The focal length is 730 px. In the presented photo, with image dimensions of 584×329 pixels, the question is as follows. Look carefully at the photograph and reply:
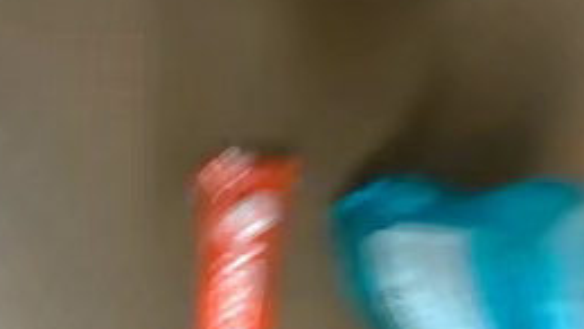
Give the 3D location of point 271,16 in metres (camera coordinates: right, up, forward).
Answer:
(-0.008, 0.058, 0.298)

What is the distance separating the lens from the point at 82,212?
26.8cm

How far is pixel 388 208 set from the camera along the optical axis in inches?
11.11

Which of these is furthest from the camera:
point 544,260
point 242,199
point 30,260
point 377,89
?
point 377,89

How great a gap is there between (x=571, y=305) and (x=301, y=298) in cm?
12.3

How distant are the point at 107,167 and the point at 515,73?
0.187 meters

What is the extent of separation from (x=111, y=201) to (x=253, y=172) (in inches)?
2.14

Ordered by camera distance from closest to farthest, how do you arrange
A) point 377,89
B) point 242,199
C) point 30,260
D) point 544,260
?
point 544,260 < point 30,260 < point 242,199 < point 377,89

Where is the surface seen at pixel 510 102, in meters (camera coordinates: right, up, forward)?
(0.101, 0.028, 0.336)

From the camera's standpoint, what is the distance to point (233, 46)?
292 millimetres

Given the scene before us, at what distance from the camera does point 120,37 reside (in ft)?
0.909

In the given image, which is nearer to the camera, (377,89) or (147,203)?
(147,203)

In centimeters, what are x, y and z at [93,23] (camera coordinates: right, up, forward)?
(-7.1, 5.0, 27.4)

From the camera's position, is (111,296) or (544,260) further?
(111,296)

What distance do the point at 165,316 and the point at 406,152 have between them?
0.122 m

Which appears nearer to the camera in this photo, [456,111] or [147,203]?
[147,203]

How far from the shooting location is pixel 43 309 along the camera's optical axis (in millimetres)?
262

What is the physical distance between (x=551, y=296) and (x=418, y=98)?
0.136m

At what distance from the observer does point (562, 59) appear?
34.7cm

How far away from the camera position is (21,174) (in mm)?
263

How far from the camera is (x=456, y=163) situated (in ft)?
1.065

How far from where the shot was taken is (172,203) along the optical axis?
0.280 meters

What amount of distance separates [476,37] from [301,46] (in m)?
0.085
